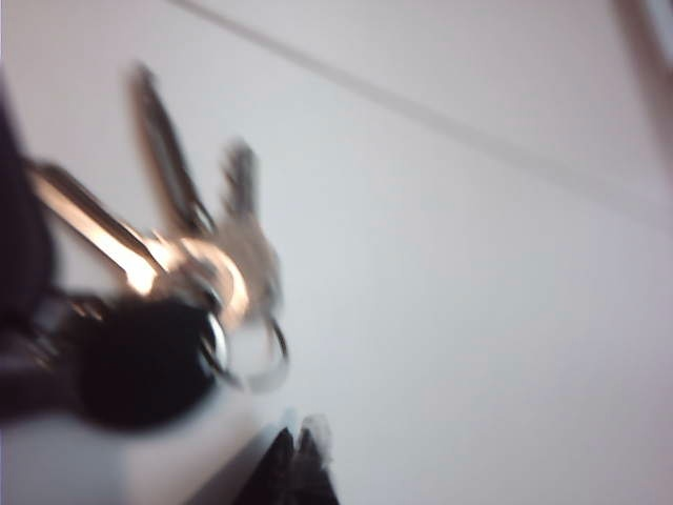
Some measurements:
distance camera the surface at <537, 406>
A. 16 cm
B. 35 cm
A
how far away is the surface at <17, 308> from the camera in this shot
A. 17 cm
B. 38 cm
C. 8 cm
C
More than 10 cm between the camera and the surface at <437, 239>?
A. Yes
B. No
A
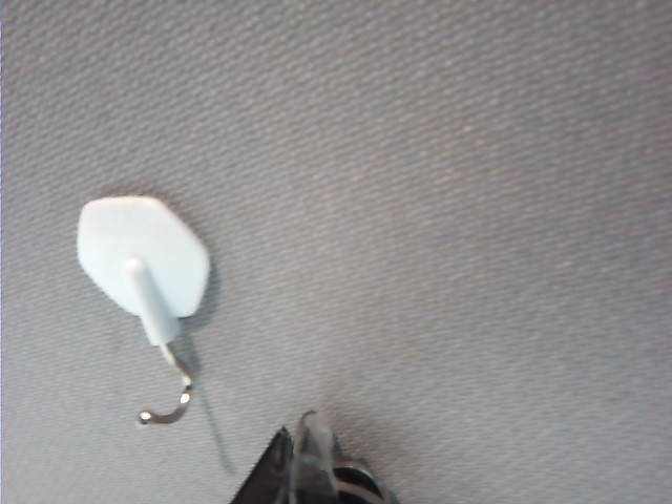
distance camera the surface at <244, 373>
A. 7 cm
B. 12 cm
B
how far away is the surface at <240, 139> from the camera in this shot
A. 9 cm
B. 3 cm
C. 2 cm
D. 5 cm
A
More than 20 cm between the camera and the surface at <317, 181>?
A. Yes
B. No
B
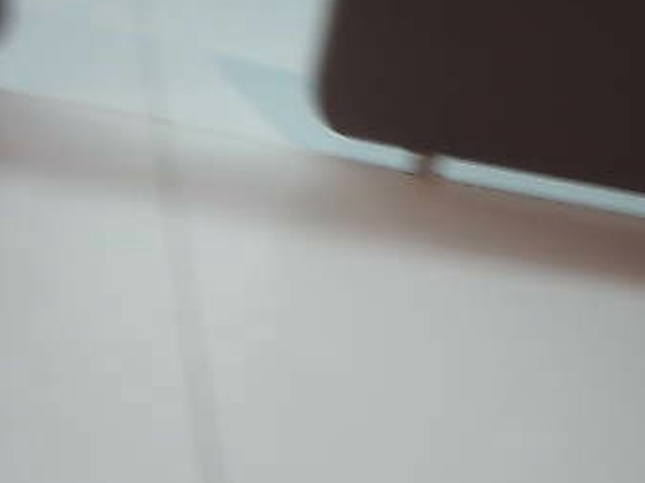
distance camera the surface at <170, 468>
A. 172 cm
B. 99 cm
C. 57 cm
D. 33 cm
D
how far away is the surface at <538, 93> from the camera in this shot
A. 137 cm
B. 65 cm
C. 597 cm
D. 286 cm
B
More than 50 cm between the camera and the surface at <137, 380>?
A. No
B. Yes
A
